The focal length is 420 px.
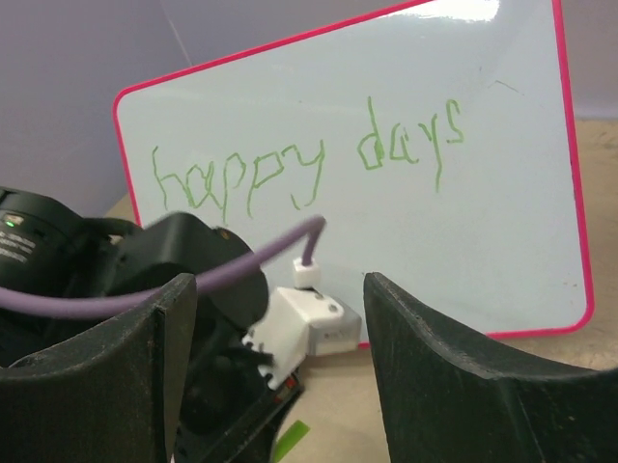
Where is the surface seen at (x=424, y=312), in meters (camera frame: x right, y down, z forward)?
(0.029, 0.020, 0.108)

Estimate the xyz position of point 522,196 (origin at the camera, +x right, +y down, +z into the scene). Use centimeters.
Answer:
(17.7, -2.9, 35.9)

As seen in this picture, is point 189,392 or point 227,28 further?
point 227,28

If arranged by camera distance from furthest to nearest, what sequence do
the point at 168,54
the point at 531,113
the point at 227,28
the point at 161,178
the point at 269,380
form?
the point at 168,54 → the point at 227,28 → the point at 161,178 → the point at 531,113 → the point at 269,380

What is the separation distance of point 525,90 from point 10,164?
0.75 m

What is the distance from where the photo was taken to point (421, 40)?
0.36 metres

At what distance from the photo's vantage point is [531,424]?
0.06 metres

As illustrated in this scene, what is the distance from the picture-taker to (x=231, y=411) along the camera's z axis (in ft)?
0.89

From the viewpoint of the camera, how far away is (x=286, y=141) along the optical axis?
0.40 metres

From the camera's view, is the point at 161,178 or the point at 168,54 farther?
the point at 168,54

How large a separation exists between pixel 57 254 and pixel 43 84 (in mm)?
646

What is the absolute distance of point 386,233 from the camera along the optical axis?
0.39 m

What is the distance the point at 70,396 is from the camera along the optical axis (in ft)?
0.20

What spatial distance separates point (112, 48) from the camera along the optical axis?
78.5cm

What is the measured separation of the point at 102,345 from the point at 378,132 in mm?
334

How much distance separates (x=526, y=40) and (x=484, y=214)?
141mm

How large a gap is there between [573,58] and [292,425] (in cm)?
56.7

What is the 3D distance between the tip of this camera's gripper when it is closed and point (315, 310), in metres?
0.13

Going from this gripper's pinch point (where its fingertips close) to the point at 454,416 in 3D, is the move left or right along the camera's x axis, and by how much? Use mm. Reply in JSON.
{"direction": "right", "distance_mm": 35}

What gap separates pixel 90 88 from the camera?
0.76m

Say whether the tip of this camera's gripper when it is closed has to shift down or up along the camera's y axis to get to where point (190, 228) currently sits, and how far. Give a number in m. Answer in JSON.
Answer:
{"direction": "up", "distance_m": 0.019}

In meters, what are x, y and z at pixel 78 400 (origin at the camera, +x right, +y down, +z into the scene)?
(-0.036, 0.026, 0.062)

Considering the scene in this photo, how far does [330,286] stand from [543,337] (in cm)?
20.0

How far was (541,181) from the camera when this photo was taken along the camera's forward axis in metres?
0.35

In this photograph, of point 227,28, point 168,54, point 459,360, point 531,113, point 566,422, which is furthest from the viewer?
point 168,54

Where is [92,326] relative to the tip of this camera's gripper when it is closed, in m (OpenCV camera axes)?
(-0.095, 0.028, 0.047)

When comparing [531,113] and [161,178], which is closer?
[531,113]
